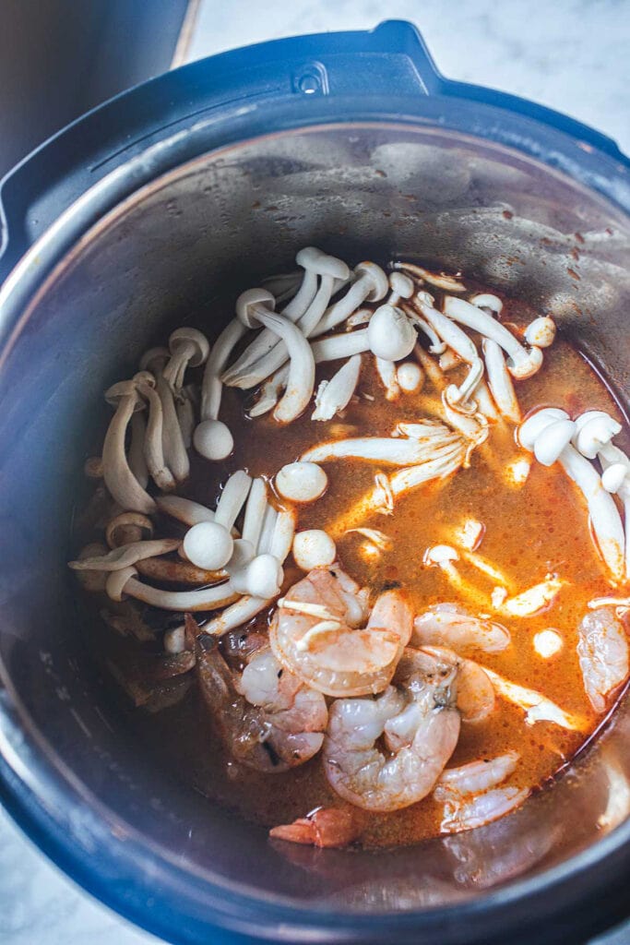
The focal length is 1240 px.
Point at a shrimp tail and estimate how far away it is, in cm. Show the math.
Pixel: (319, 829)
Edge pixels: (269, 833), (356, 826)
Apparent span = sqrt((356 - 269)^2 + (833 - 826)^2) = 87 px
Physical span: about 3.0 cm
Distance = focal length * physical span / apparent span = 1240 * 3.0 / 87 = 42.8 cm
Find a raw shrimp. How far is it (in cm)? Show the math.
Pixel: (402, 735)
Edge pixels: (346, 798), (454, 661)
Apparent span = sqrt((454 - 346)^2 + (798 - 661)^2) = 174 px
Physical span: about 6.1 cm
Distance = focal length * physical span / apparent span = 1240 * 6.1 / 174 = 43.5 cm
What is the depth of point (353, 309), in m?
0.48
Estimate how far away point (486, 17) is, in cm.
53.1
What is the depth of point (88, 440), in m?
0.47
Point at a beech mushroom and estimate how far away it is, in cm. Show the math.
Pixel: (391, 447)
Edge pixels: (301, 459), (461, 439)
Apparent span = sqrt((461 - 301)^2 + (459 - 439)^2) = 161 px
Physical span: about 6.1 cm
Distance = focal length * physical span / apparent span = 1240 * 6.1 / 161 = 47.0 cm
